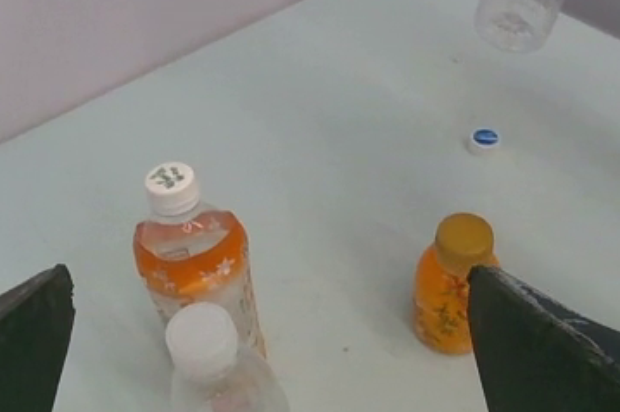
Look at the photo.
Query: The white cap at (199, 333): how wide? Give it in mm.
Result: 32 mm
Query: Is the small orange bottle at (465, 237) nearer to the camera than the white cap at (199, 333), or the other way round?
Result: The white cap
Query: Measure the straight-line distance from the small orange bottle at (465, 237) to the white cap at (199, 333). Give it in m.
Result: 0.232 m
